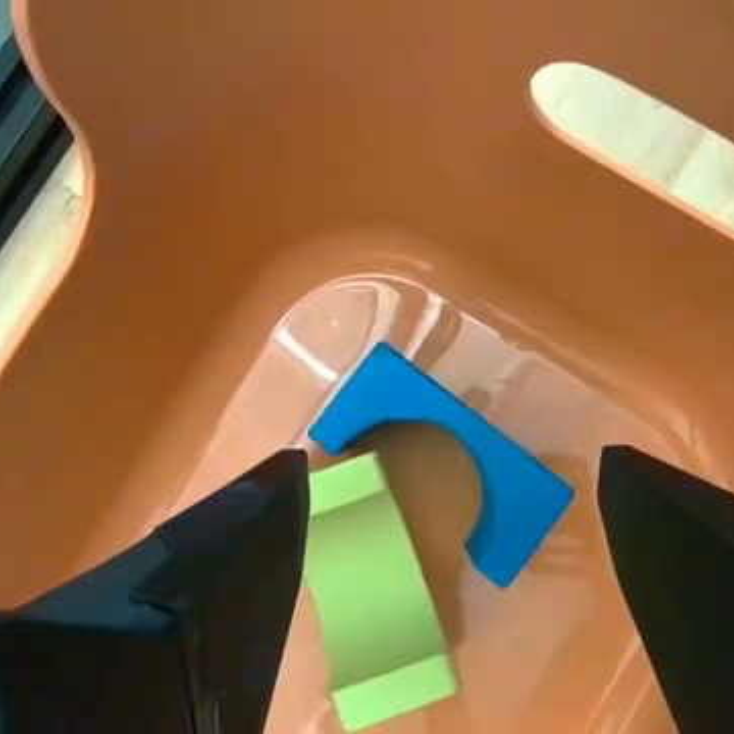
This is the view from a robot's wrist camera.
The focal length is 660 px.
Input: Estimate how much forward motion is left before the fingertips come level with the blue block @ x=392, y=394. Use metres. Format: JSON
Output: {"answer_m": 0.051}
Input: Find how much the green block @ x=382, y=633 is above or below the end effector axis, per the wrist camera. Use metres. Format: JSON Count up as positive.
Output: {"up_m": -0.060}
Input: By how much, and which way, is the green block @ x=382, y=633 off to the side of the gripper, in metres? Format: JSON Use signs: + is right.
Output: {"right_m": -0.013}
Input: In which direction and by how much should the end effector translate sideways to align with the blue block @ x=392, y=394, in metres? Format: JSON Positive means right.
Output: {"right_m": -0.011}
Input: From where this photo was taken, how far away is the green block @ x=382, y=633, in metres? Format: JSON
Output: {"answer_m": 0.162}
